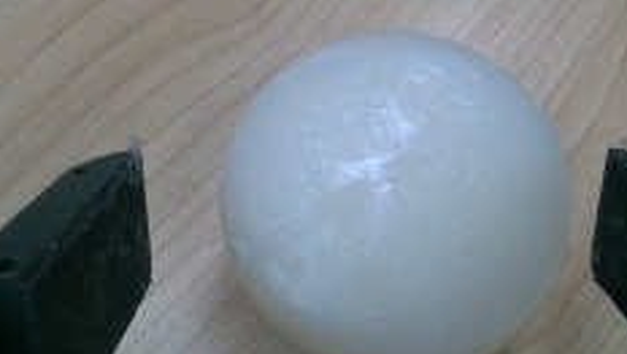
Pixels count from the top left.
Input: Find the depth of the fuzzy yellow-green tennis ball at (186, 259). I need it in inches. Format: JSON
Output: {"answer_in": null}
Input: I want to know how far the surface at (517, 279) is from the camera. I need it in inches. Format: JSON
Output: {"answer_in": 4.0}
Input: At which pixel can you see a white ball, and how far away, in inches? Format: JSON
Output: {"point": [398, 201], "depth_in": 4.0}
